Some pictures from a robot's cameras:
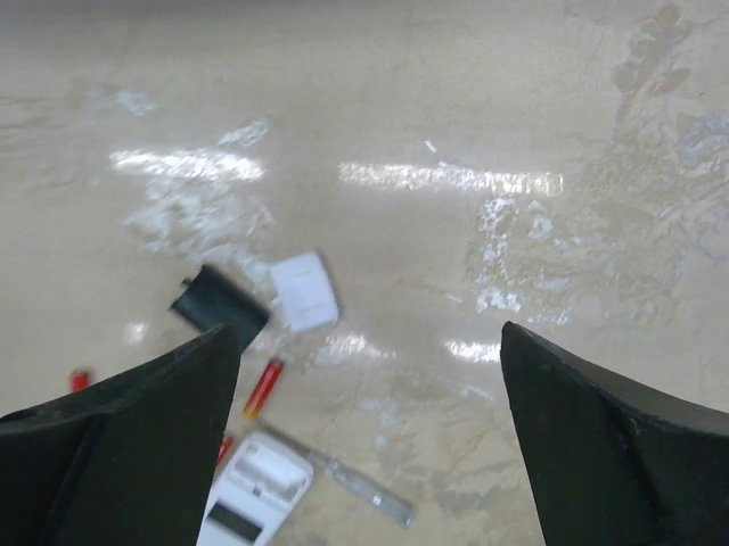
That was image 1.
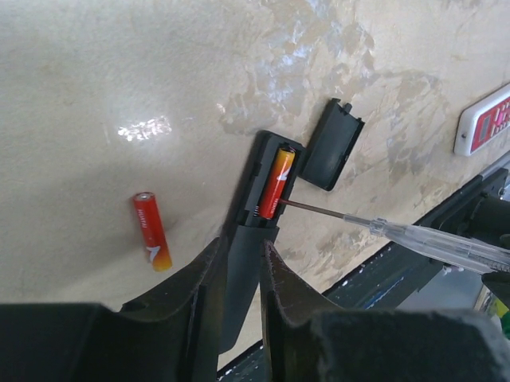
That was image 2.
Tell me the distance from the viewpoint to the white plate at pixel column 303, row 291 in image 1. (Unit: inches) 11.7 inches
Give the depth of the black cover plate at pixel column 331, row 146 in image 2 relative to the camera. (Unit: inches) 8.4 inches
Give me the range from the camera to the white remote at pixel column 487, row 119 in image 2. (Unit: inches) 13.2 inches
